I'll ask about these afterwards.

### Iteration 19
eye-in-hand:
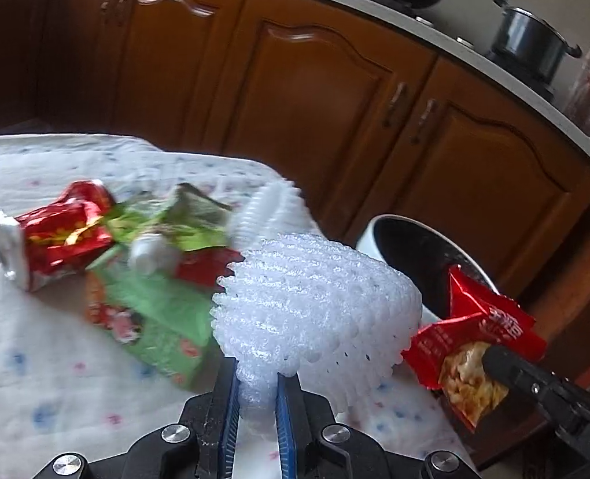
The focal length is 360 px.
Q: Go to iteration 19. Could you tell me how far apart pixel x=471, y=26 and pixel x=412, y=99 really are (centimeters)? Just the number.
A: 65.9

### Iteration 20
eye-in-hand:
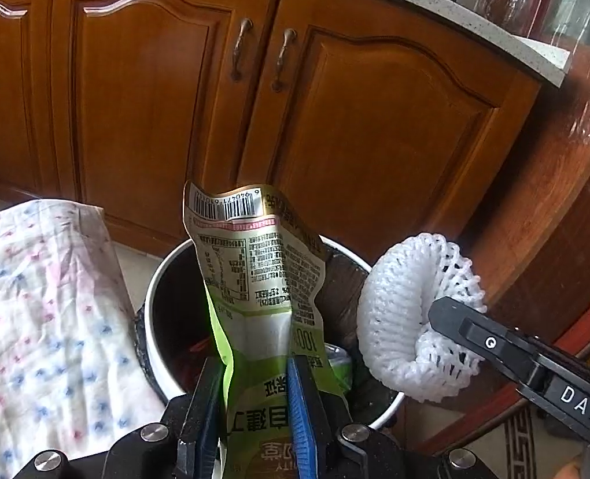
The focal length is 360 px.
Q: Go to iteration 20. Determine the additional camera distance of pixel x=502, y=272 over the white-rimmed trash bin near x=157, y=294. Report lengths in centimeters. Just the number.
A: 35.8
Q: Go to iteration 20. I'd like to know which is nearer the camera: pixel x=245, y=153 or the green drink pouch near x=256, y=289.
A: green drink pouch near x=256, y=289
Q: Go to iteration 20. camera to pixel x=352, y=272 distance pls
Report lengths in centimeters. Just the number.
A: 32.3
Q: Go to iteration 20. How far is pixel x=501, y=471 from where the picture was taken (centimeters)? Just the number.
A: 71.5
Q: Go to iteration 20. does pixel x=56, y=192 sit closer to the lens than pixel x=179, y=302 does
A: no
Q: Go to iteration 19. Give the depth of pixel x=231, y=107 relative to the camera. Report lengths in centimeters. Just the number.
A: 86.1
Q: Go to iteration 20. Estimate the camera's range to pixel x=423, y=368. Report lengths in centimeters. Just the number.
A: 16.1
